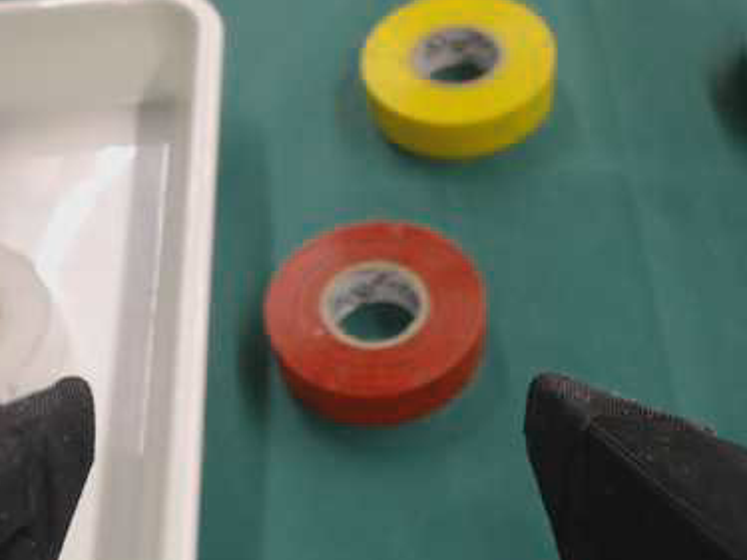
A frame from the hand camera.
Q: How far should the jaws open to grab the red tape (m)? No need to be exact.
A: 0.07 m
